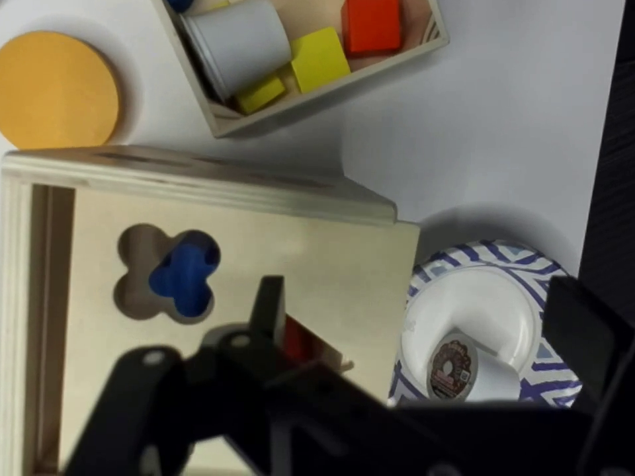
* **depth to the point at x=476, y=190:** 329 mm
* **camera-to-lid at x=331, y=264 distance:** 181 mm
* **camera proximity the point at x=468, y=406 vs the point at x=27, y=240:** the point at x=468, y=406
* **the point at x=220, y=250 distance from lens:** 175 mm
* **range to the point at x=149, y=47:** 284 mm
